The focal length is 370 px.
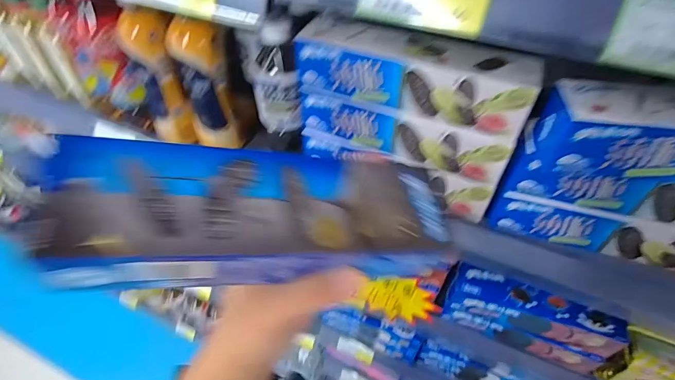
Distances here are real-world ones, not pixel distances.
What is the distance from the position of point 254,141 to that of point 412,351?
0.533 m

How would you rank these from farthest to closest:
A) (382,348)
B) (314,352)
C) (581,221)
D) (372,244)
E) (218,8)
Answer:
(314,352)
(382,348)
(581,221)
(218,8)
(372,244)

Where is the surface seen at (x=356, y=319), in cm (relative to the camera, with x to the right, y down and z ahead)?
(4.0, 26.8, 77.7)

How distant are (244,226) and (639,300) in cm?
46.1

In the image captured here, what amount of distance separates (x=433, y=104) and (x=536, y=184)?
0.120 meters

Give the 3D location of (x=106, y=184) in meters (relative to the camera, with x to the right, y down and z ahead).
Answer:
(-0.092, -0.002, 0.149)

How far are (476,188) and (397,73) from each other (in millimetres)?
141

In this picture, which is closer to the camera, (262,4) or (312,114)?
(262,4)

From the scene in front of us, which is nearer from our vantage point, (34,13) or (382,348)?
(34,13)

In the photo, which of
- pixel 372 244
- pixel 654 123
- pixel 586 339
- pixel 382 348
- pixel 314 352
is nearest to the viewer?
pixel 372 244

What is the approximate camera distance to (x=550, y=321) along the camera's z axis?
486 millimetres

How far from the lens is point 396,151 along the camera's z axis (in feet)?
1.258

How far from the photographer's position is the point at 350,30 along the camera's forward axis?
1.133ft

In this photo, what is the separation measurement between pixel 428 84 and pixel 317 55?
10.4cm

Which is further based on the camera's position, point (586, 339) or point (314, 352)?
point (314, 352)

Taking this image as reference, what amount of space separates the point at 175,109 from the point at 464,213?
1.339ft

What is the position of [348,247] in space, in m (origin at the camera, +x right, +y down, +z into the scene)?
(0.005, 0.027, 0.175)

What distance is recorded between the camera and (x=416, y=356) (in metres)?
0.779

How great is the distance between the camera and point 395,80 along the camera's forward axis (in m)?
0.327

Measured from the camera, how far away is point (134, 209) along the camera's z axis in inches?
5.83

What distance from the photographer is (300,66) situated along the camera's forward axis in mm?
362

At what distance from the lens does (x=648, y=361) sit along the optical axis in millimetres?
478

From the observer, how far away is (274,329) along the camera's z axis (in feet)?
0.705
